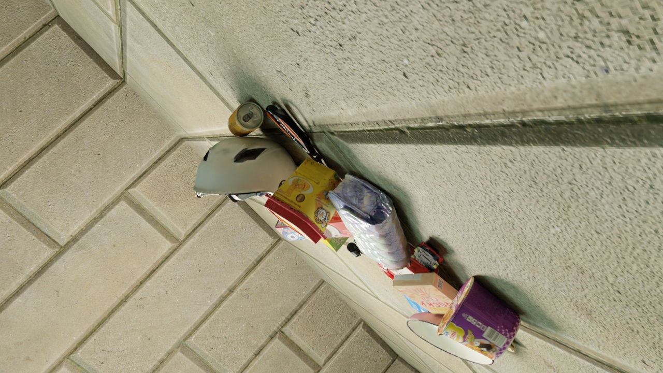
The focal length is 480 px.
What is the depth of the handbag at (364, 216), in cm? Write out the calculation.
Edges: (345, 174), (401, 269)
Actual size ≈ 19.9 cm
Size in the image = √((401 − 345)² + (269 − 174)²) = 110 px
Distance = focal length × actual size / size in the image = 480 × 19.9 / 110 = 86.8 cm
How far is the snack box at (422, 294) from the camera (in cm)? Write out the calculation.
Edges: (395, 275), (445, 312)
Actual size ≈ 11.8 cm
Size in the image = √((445 − 395)² + (312 − 275)²) = 62 px
Distance = focal length × actual size / size in the image = 480 × 11.8 / 62 = 91.4 cm
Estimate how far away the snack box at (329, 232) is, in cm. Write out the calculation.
Edges: (286, 226), (343, 223)
Actual size ≈ 12.7 cm
Size in the image = √((343 − 286)² + (226 − 223)²) = 57 px
Distance = focal length × actual size / size in the image = 480 × 12.7 / 57 = 106.9 cm
